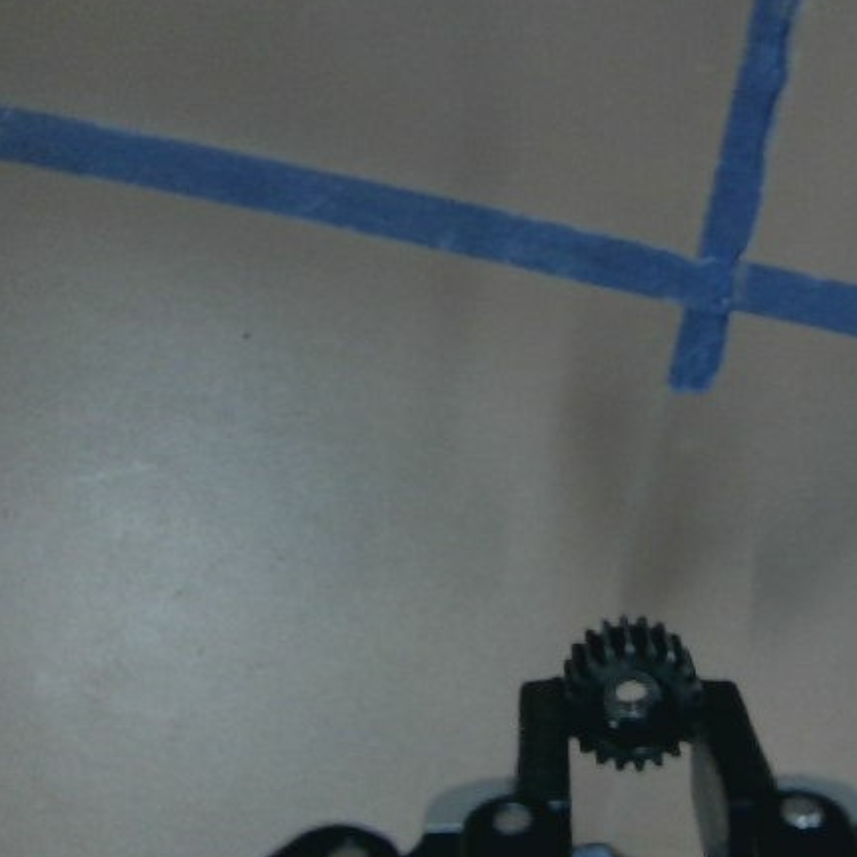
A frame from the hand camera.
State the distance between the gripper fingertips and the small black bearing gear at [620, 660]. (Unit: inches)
About 0.8 inches

